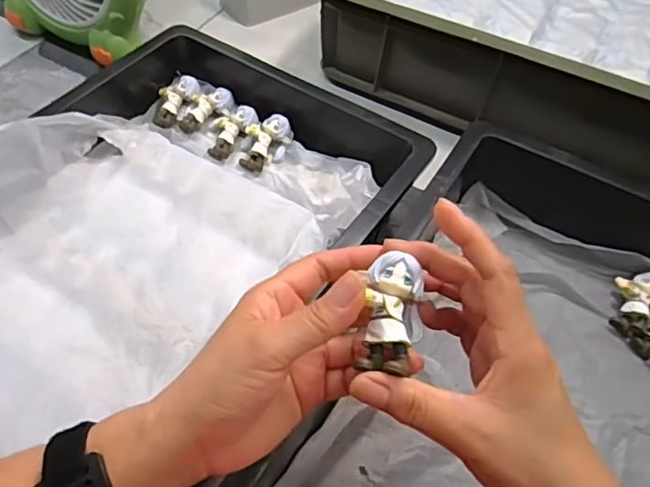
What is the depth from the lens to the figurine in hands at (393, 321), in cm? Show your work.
Edge pixels: (402, 251), (384, 372)
Physical span across the line of sight ~ 6.0 cm
Span in the image = sqrt((402 - 384)**2 + (372 - 251)**2) = 122 px
Focal length ~ 550 px
Depth = focal length * physical span / span in the image = 550 * 6.0 / 122 = 27.0 cm
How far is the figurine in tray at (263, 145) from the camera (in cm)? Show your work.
Edge pixels: (239, 162), (290, 125)
Physical span across the line of sight ~ 6.1 cm
Span in the image = sqrt((290 - 239)**2 + (162 - 125)**2) = 63 px
Depth = focal length * physical span / span in the image = 550 * 6.1 / 63 = 53.3 cm
